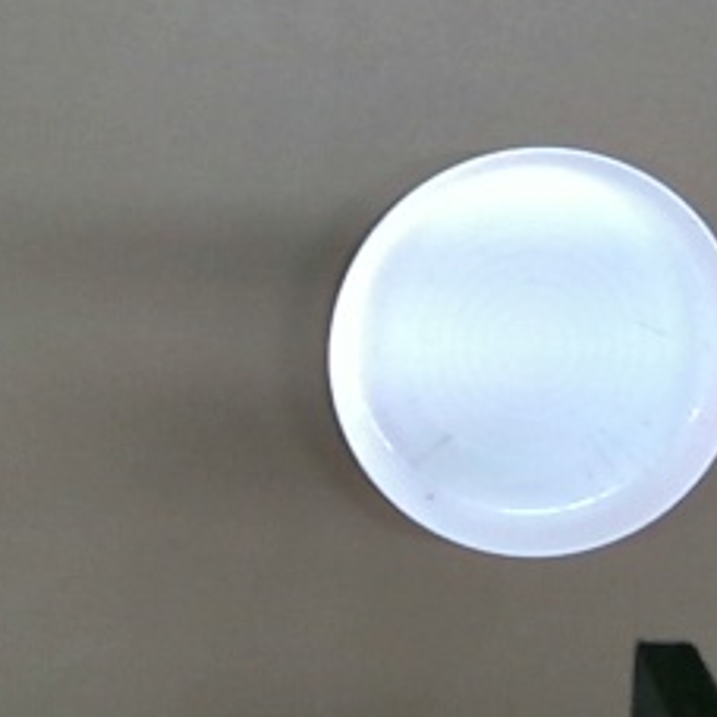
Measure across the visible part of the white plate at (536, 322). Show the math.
Physical size ≈ 18.5 cm
Edges: (537, 149), (537, 555)
Apparent size = 555 - 149 = 406 px
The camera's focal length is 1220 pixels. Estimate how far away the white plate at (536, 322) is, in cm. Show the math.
Depth = focal length * physical size / apparent size = 1220 * 18.5 / 406 = 55.6 cm
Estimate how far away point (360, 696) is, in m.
0.576
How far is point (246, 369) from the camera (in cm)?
55.4
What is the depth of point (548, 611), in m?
0.572
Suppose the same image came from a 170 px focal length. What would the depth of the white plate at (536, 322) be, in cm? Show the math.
Depth = focal length * physical size / apparent size = 170 * 18.5 / 406 = 7.7 cm
